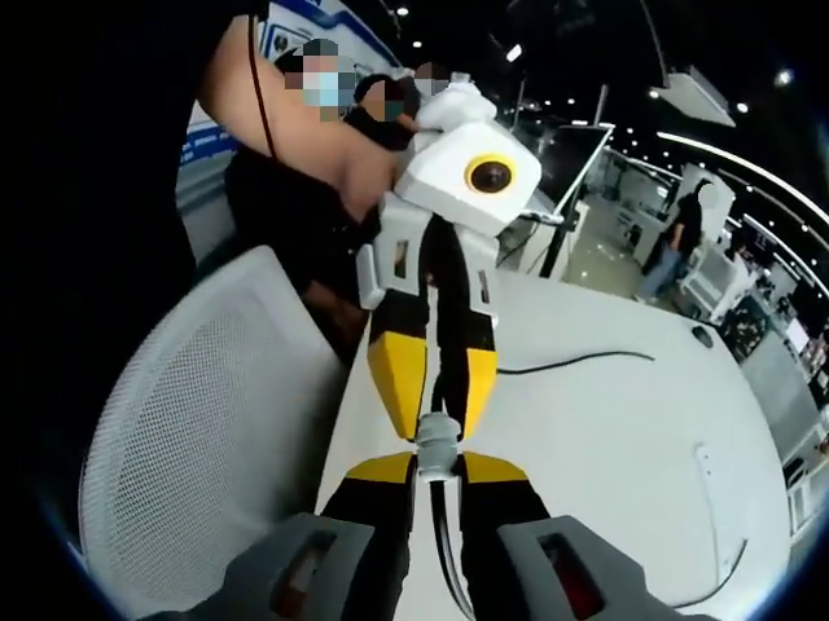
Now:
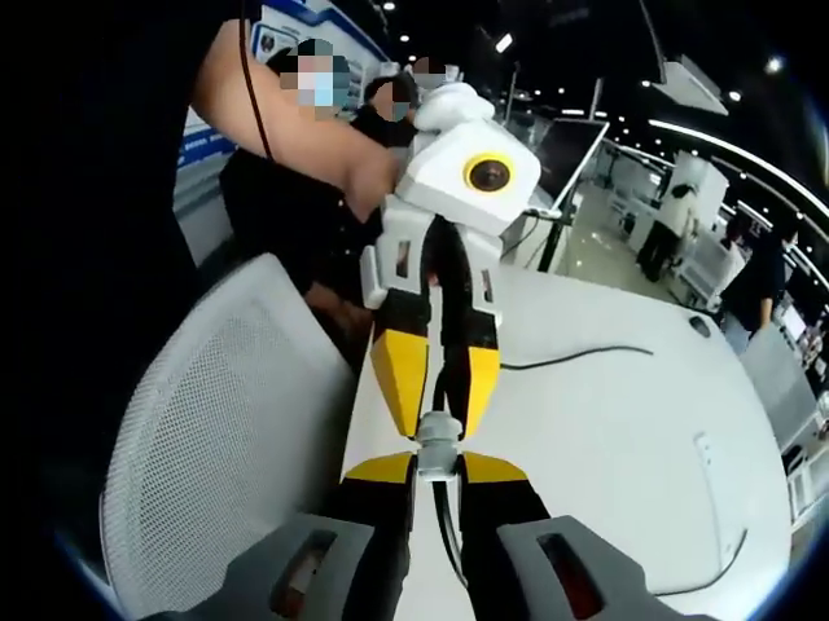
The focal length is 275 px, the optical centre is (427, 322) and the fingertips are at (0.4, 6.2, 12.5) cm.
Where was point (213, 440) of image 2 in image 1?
[197, 429]
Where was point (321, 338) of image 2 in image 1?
[314, 333]
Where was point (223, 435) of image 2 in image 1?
[208, 425]
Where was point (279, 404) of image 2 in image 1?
[267, 397]
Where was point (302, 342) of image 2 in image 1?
[294, 336]
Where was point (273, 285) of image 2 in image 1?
[268, 277]
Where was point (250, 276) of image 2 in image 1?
[245, 266]
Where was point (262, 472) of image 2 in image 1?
[246, 465]
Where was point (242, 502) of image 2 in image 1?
[224, 494]
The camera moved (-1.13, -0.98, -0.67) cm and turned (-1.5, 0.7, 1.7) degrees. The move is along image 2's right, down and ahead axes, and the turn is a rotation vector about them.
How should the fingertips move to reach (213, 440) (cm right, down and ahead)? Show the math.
Same point in image 1: (197, 429)
Lens distortion: too large to triangulate
Depth ≈ 17.8 cm
Right of the camera ≈ -19.8 cm
Down from the camera ≈ 10.9 cm
From the fingertips = (right, down, depth) - fingertips = (-19.8, 10.9, 17.8) - (0.4, 6.2, 12.5) = (-20.2, 4.7, 5.3) cm
Between the fingers? no
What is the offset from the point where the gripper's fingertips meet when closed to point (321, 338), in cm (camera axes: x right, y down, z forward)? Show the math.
Same point in image 1: (314, 333)
Lens distortion: too large to triangulate
Depth ≈ 34.4 cm
Right of the camera ≈ -13.9 cm
Down from the camera ≈ 2.1 cm
From the fingertips = (right, down, depth) - fingertips = (-13.9, 2.1, 34.4) - (0.4, 6.2, 12.5) = (-14.3, -4.1, 21.9) cm
Between the fingers? no
